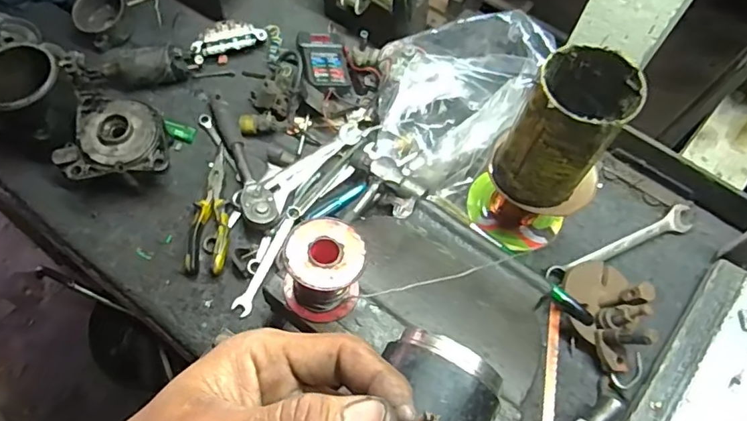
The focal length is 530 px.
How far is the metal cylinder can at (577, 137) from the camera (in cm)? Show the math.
Opposite edges: (618, 54), (505, 197)
True size across the view ≈ 14.6 cm
Apparent size = √((618 − 505)² + (197 − 54)²) = 182 px
Distance from the camera = focal length × true size ÷ apparent size = 530 × 14.6 ÷ 182 = 42.5 cm
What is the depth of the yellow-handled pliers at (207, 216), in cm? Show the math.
Opposite edges: (217, 151), (197, 274)
True size across the view ≈ 16.6 cm
Apparent size = √((217 − 197)² + (274 − 151)²) = 125 px
Distance from the camera = focal length × true size ÷ apparent size = 530 × 16.6 ÷ 125 = 70.4 cm
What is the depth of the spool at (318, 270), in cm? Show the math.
Opposite edges: (323, 218), (323, 323)
True size across the view ≈ 7.2 cm
Apparent size = 323 − 218 = 105 px
Distance from the camera = focal length × true size ÷ apparent size = 530 × 7.2 ÷ 105 = 36.3 cm
